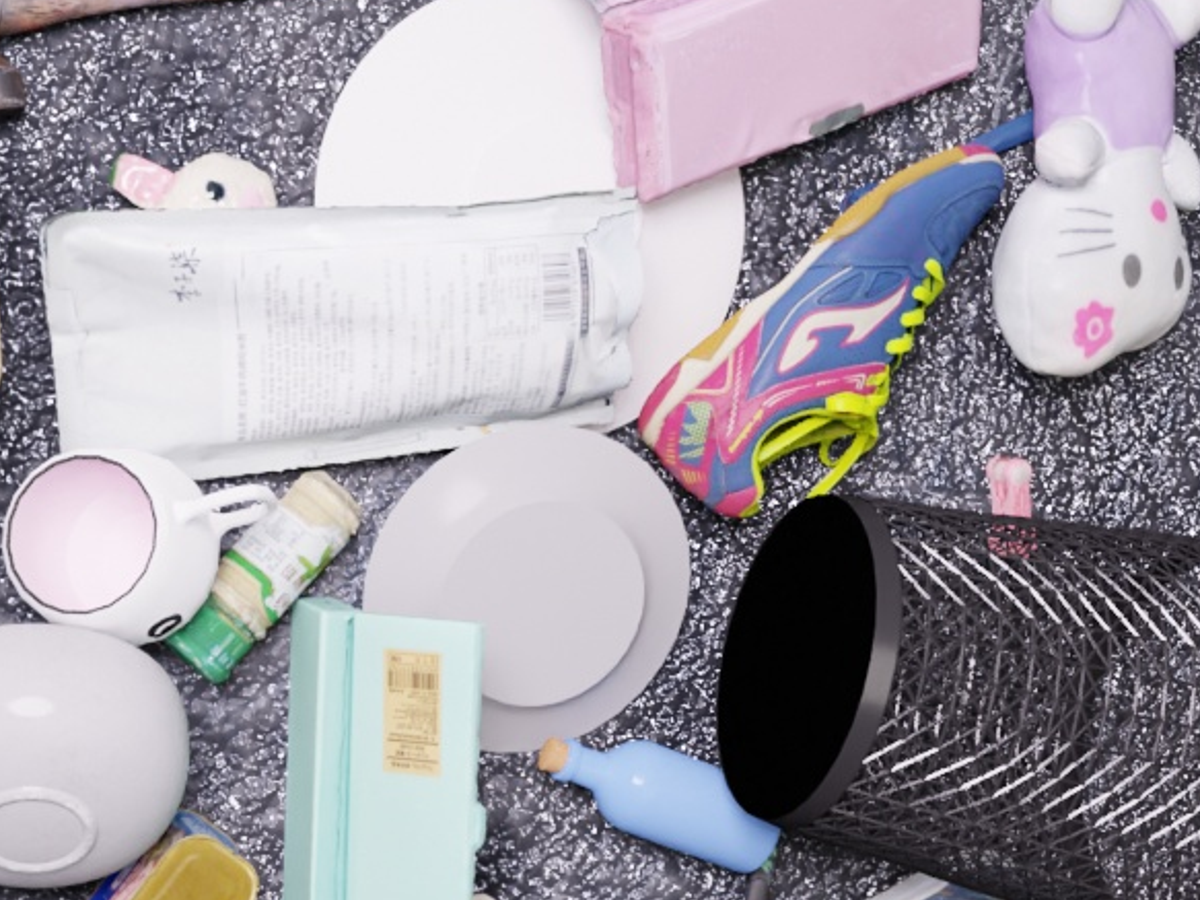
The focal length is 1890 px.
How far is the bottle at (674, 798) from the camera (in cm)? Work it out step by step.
Edges: (539, 750), (779, 837)
Real size: about 13.2 cm
Size in the image = sqrt((779 - 539)^2 + (837 - 750)^2) = 255 px
Depth = focal length * real size / size in the image = 1890 * 13.2 / 255 = 97.8 cm
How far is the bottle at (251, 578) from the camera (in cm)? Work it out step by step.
Edges: (341, 485), (186, 661)
Real size: about 11.1 cm
Size in the image = sqrt((341 - 186)^2 + (661 - 485)^2) = 235 px
Depth = focal length * real size / size in the image = 1890 * 11.1 / 235 = 89.3 cm
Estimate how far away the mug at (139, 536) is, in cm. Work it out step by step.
Edges: (4, 562), (276, 497)
Real size: about 12.6 cm
Size in the image = sqrt((276 - 4)^2 + (562 - 497)^2) = 280 px
Depth = focal length * real size / size in the image = 1890 * 12.6 / 280 = 85.0 cm
